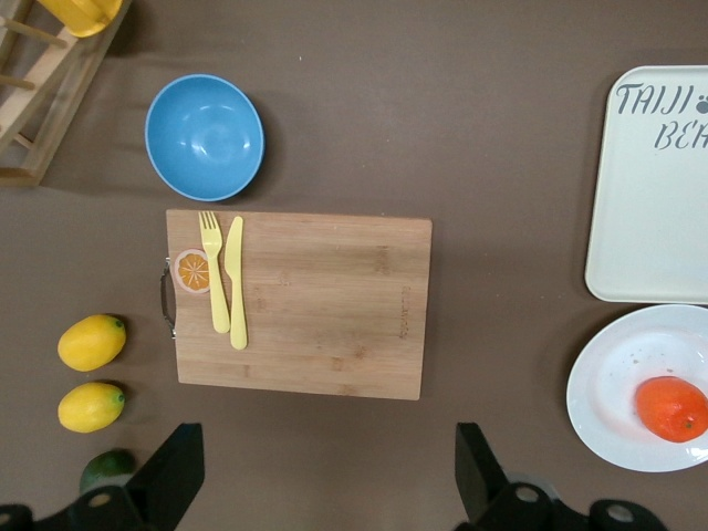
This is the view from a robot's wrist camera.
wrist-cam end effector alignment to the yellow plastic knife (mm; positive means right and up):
[-146, 43]
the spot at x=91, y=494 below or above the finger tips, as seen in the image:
below
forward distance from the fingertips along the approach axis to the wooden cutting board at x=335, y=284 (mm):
374
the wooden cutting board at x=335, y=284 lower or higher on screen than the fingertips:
higher
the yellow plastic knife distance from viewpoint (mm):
537
